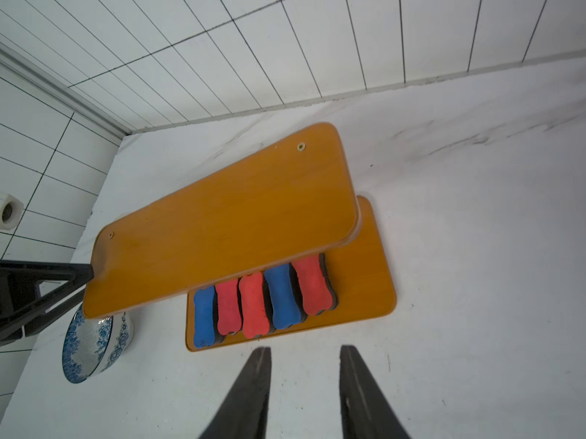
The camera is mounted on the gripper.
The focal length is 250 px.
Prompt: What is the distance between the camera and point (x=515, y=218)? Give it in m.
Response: 0.234 m

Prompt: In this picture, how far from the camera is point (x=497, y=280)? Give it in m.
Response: 0.225 m

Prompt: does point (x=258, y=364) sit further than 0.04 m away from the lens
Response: Yes

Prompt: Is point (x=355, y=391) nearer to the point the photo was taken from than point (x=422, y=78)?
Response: Yes

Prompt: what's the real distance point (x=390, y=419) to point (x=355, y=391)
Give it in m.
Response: 0.012 m

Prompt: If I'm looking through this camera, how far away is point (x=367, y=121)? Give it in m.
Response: 0.357 m

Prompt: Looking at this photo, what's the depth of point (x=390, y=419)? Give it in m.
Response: 0.060 m

